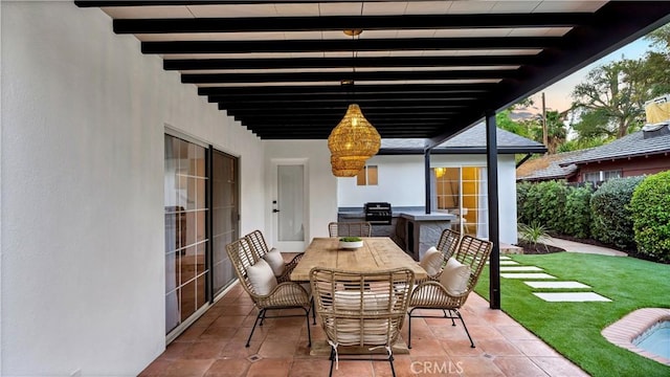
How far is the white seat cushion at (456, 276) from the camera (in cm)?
293.6
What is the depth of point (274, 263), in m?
3.69
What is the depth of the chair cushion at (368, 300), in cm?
224.4
